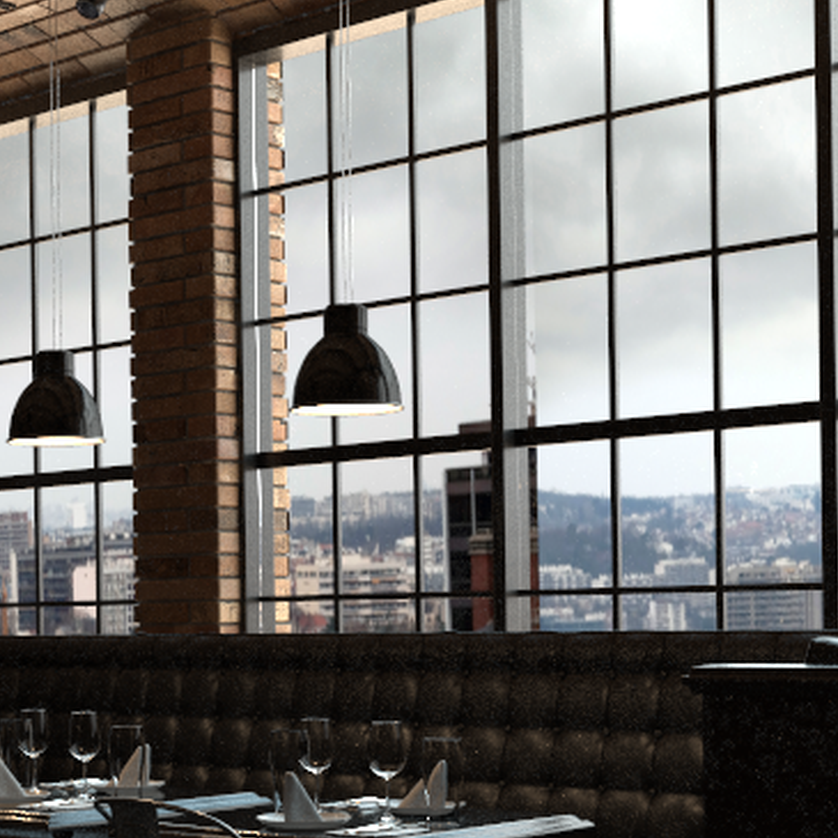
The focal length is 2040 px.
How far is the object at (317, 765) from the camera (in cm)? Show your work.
Opposite edges: (316, 717), (316, 803)
Physical size ≈ 22.1 cm
Apparent size = 803 - 717 = 86 px
Distance from the camera = focal length × physical size / apparent size = 2040 × 22.1 / 86 = 524.2 cm
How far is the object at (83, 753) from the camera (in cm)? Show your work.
Opposite edges: (84, 709), (84, 787)
Physical size ≈ 22.3 cm
Apparent size = 787 - 709 = 78 px
Distance from the camera = focal length × physical size / apparent size = 2040 × 22.3 / 78 = 583.2 cm
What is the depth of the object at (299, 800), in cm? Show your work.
Opposite edges: (281, 780), (349, 821)
Physical size ≈ 19.3 cm
Apparent size = √((349 - 281)² + (821 - 780)²) = 79 px
Distance from the camera = focal length × physical size / apparent size = 2040 × 19.3 / 79 = 498.4 cm
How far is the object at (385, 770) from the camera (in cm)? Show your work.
Opposite edges: (388, 718), (388, 818)
Physical size ≈ 24.5 cm
Apparent size = 818 - 718 = 100 px
Distance from the camera = focal length × physical size / apparent size = 2040 × 24.5 / 100 = 499.8 cm
